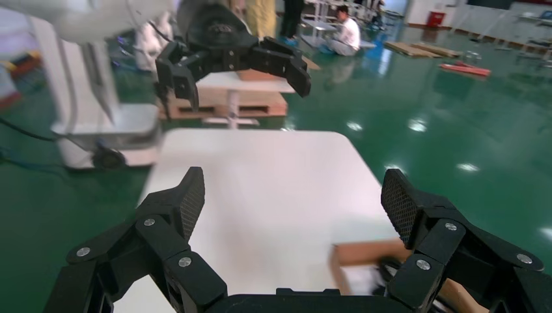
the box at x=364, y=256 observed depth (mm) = 534
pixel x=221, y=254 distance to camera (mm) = 543
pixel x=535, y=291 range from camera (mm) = 77
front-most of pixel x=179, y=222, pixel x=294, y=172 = pixel x=179, y=222
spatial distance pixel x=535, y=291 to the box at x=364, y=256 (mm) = 489
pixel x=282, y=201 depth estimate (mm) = 668
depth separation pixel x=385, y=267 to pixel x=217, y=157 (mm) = 292
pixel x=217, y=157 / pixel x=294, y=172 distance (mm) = 227
